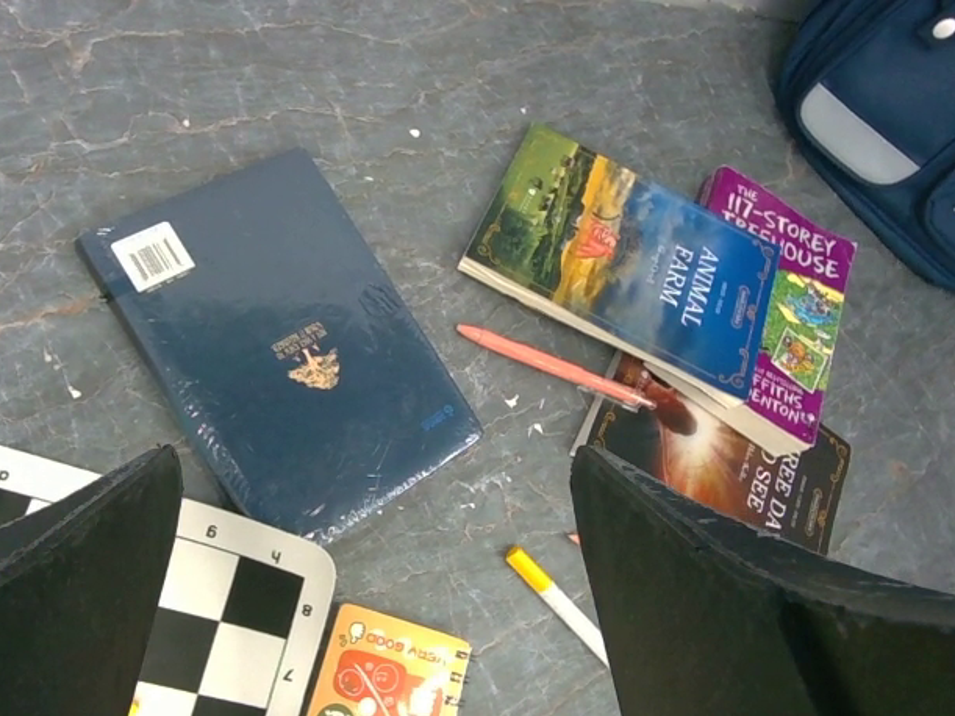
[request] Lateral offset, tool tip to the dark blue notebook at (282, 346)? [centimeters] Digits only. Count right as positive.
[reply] -5.6
